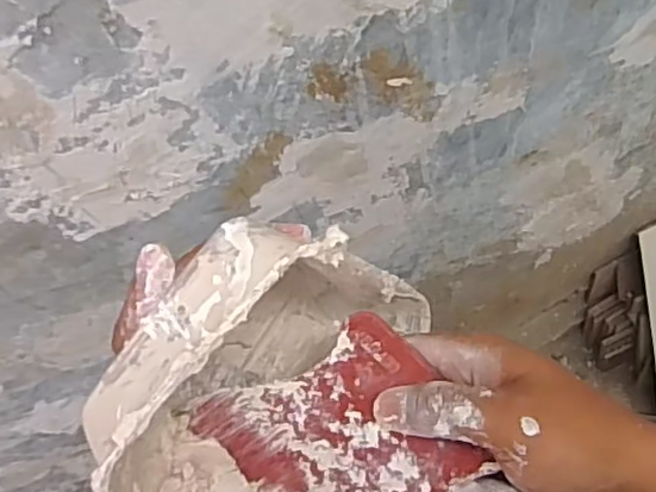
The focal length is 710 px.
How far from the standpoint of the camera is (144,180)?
0.50 m

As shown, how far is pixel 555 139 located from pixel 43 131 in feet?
1.58

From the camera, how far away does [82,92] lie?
42.2cm

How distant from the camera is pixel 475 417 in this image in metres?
0.27

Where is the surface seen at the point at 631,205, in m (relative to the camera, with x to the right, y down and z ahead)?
(0.457, -0.063, 1.000)

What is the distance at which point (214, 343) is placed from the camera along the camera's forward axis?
24.0 cm

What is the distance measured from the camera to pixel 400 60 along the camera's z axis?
50.2cm

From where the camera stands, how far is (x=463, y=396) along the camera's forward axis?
0.27 metres

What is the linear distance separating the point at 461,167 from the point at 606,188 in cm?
32.4

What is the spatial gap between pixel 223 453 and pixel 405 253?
1.736 ft

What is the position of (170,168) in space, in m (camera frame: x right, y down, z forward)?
(-0.096, -0.049, 0.503)

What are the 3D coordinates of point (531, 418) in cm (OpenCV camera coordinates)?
(7.8, 6.7, 25.9)

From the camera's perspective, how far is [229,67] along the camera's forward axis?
1.468 ft

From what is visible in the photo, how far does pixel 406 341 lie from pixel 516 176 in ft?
1.57

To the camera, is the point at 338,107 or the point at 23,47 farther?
the point at 338,107

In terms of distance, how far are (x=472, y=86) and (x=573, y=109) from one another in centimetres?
16.4

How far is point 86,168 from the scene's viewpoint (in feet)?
1.55

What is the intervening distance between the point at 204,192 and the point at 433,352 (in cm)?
28.1

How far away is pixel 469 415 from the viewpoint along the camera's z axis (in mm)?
267
